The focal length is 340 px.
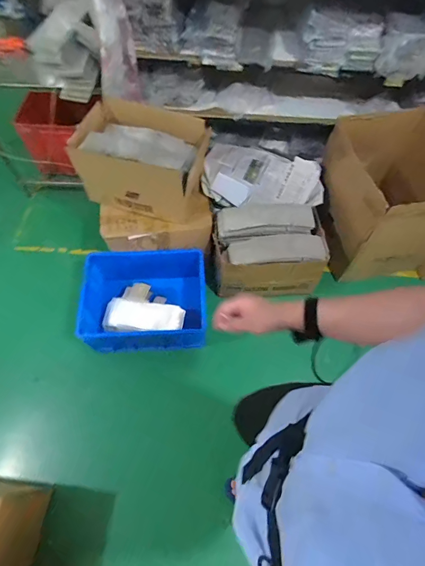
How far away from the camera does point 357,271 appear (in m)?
2.022

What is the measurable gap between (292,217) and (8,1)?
6.532ft

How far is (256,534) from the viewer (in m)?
0.466

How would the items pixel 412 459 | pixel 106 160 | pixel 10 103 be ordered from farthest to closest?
pixel 10 103 > pixel 106 160 > pixel 412 459

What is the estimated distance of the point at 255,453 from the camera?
51.6 centimetres

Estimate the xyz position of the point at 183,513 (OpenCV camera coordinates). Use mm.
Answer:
(-118, 928, 1372)

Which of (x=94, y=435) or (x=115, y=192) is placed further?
(x=94, y=435)

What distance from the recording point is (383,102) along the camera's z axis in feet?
7.001

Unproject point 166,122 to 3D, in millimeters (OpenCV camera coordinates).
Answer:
(-258, -894, 1903)

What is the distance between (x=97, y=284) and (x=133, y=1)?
1267 millimetres

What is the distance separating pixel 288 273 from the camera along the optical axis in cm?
174.8

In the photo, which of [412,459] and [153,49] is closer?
[412,459]

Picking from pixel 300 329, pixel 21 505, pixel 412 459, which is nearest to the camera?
pixel 412 459

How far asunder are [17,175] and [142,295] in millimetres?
1335

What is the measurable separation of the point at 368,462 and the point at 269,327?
333 millimetres

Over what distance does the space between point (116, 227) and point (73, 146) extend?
1.362 ft

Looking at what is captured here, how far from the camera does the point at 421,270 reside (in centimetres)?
194.0

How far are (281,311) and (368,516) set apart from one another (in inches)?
14.27

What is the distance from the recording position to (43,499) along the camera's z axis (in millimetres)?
1162

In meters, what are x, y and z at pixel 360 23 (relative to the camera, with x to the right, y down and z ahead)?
(0.718, -1.260, 1.659)

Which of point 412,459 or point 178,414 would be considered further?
point 178,414

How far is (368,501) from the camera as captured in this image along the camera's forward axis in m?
0.256

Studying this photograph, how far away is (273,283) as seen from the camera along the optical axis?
1.836m
